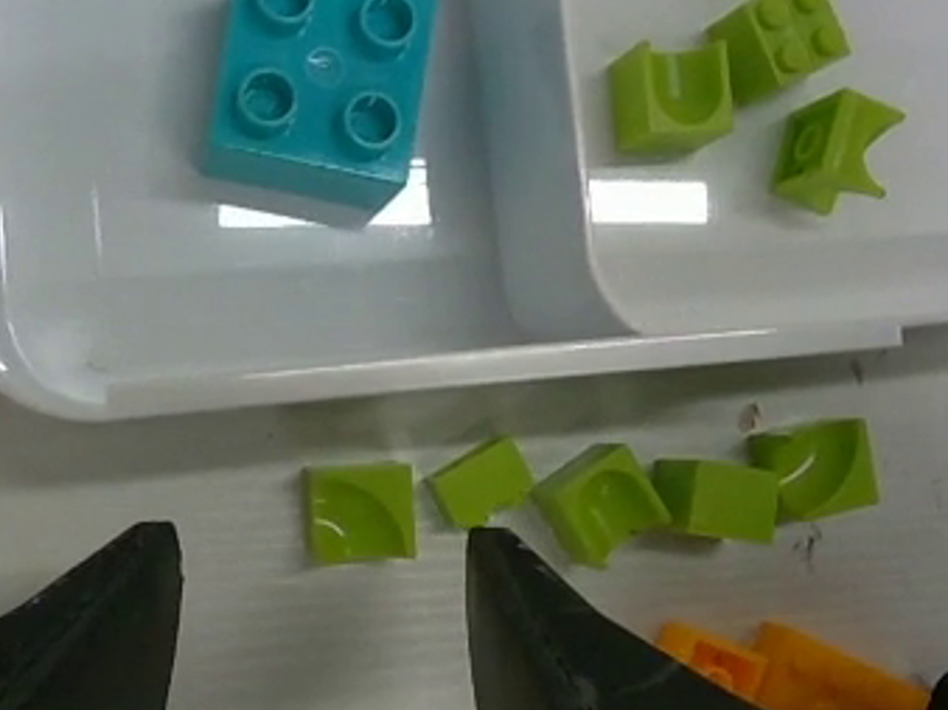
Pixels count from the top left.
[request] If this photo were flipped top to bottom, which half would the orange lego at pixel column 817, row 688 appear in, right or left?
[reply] Right.
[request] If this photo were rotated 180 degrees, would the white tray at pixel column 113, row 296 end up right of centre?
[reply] Yes.
